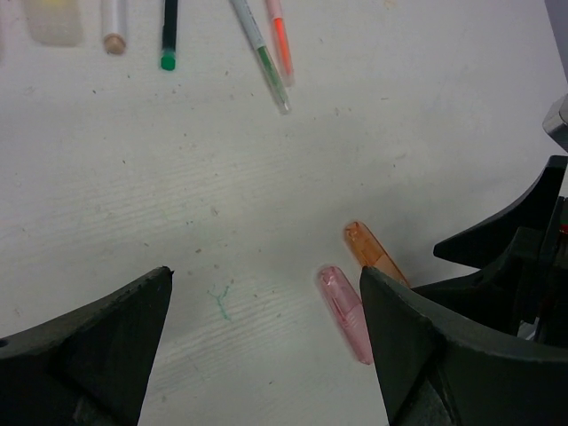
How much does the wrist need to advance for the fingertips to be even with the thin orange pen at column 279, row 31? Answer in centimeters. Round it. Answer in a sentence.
For the fingertips to be even with the thin orange pen at column 279, row 31, the arm must advance 22 centimetres.
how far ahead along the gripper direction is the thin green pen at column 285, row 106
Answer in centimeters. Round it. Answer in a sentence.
Only counting the approach direction, the thin green pen at column 285, row 106 is forward of the fingertip plane by 17 centimetres.
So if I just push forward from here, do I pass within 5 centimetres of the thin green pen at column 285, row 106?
Yes.
